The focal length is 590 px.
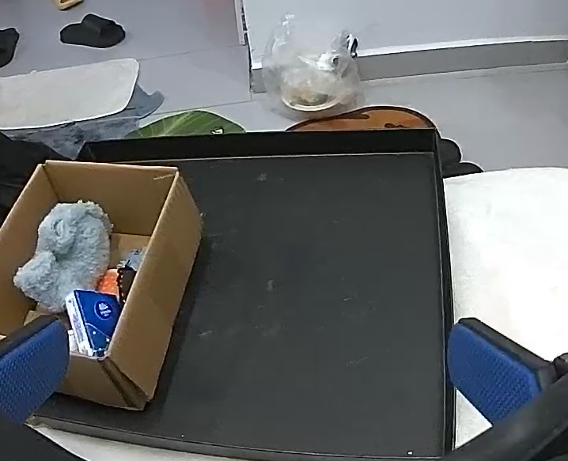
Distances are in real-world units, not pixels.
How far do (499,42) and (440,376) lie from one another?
1.21m

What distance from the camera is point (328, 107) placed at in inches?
52.78

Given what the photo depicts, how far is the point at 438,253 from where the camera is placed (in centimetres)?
51.5

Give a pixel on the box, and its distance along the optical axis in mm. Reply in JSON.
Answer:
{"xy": [154, 291], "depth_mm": 443}

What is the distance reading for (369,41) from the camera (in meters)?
1.39

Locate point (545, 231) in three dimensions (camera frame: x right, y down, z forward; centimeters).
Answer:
(23.9, 0.4, 50.4)

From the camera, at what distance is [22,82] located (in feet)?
5.36

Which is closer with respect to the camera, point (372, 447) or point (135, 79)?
point (372, 447)

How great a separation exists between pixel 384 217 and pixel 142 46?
4.539 ft

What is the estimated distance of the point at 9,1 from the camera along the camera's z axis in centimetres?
215.0

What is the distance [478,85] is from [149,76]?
891 mm

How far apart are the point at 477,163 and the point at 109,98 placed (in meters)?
0.96

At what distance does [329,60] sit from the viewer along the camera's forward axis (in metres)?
1.32

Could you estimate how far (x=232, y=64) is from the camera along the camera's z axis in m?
1.57

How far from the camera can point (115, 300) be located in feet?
1.53

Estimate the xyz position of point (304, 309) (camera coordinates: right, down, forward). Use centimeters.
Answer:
(1.8, 6.7, 49.6)

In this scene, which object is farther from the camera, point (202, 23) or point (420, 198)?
point (202, 23)

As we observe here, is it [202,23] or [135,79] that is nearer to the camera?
[135,79]
